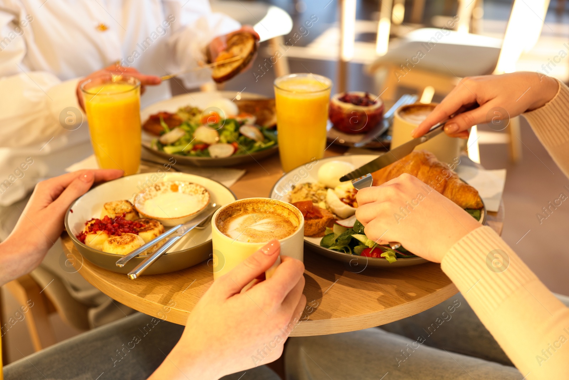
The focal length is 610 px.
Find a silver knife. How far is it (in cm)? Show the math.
Location: (401, 149)
Opposite edges: (342, 182), (477, 104)
Size in pixels = √((477 - 342)² + (182 - 104)²) = 156 px
Actual size ≈ 18.7 cm
Depth = focal length · actual size / size in pixels = 610 · 18.7 / 156 = 73.1 cm
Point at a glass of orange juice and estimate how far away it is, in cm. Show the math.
Location: (115, 121)
Opposite edges: (108, 76), (126, 175)
Size in pixels = √((126 - 108)² + (175 - 76)²) = 101 px
Actual size ≈ 13.4 cm
Depth = focal length · actual size / size in pixels = 610 · 13.4 / 101 = 80.9 cm
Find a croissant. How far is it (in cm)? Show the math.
Location: (432, 177)
Opposite edges: (387, 165), (480, 199)
Size in pixels = √((480 - 387)² + (199 - 165)²) = 99 px
Actual size ≈ 11.6 cm
Depth = focal length · actual size / size in pixels = 610 · 11.6 / 99 = 71.5 cm
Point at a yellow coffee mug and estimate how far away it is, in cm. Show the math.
Location: (246, 249)
Opposite edges: (214, 250), (304, 224)
Size in pixels = √((304 - 214)² + (250 - 224)²) = 94 px
Actual size ≈ 9.0 cm
Depth = focal length · actual size / size in pixels = 610 · 9.0 / 94 = 58.4 cm
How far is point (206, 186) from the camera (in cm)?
76.3
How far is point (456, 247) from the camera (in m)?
0.57
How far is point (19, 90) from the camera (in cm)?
96.7
